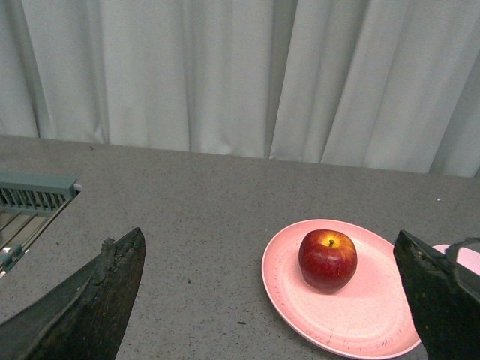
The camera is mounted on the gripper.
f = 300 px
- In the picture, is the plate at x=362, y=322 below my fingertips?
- yes
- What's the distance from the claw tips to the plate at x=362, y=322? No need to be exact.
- 356 mm
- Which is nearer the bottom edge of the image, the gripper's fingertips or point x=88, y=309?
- point x=88, y=309
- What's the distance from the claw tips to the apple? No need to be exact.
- 309 mm
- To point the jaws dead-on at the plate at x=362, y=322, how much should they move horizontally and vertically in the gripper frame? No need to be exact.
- right 149 mm and down 278 mm
